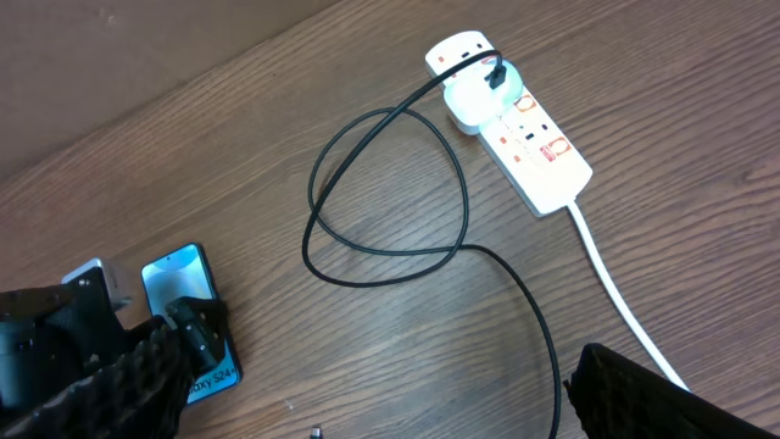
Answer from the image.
Measured against the claw, the phone at pixel [177, 276] lies left.
Looking down the gripper's axis, the fingertips are behind the phone at pixel [177, 276] by 29 cm.
